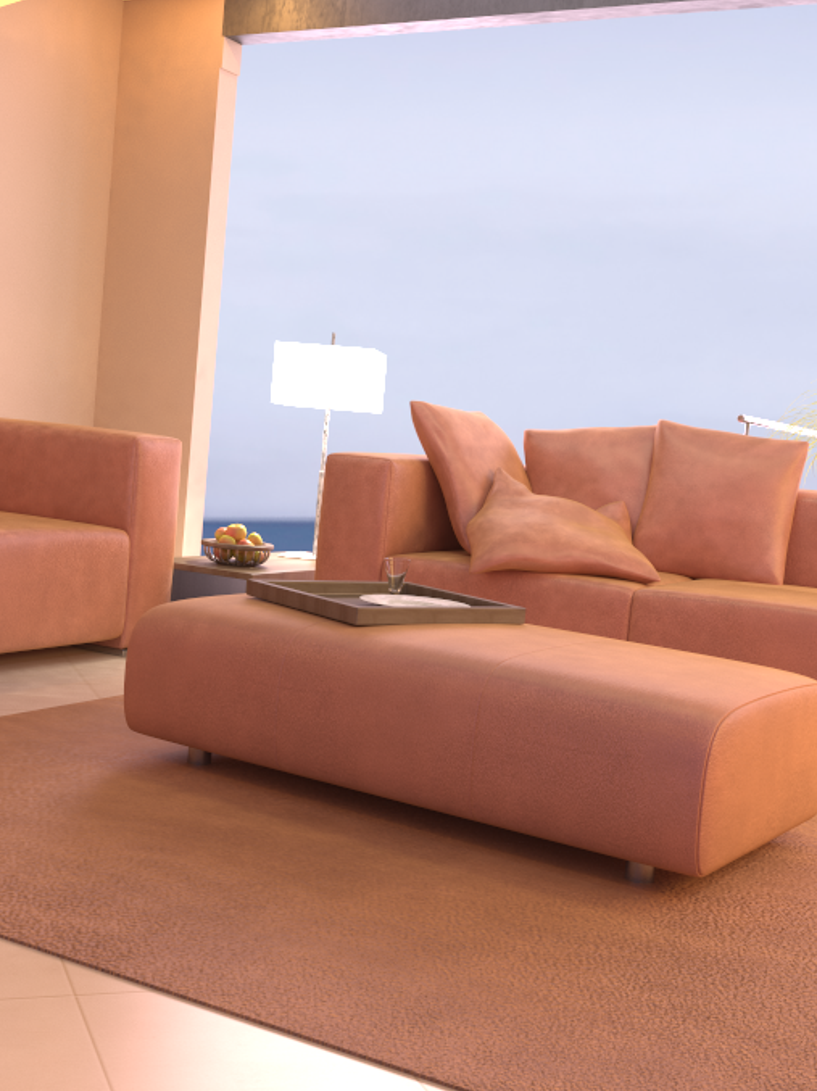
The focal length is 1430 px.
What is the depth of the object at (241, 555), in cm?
461.2
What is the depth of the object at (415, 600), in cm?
304.8
